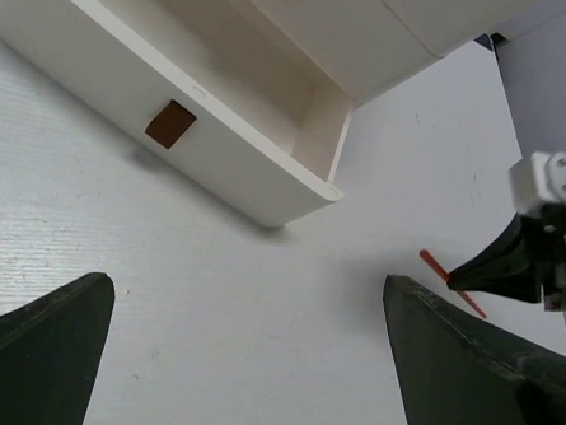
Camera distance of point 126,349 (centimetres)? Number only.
31.7

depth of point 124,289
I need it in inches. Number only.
12.9

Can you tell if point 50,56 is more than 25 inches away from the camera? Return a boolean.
False

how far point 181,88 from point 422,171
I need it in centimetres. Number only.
37.6

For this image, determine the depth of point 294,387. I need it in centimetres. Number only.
39.3

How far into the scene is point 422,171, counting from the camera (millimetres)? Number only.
608

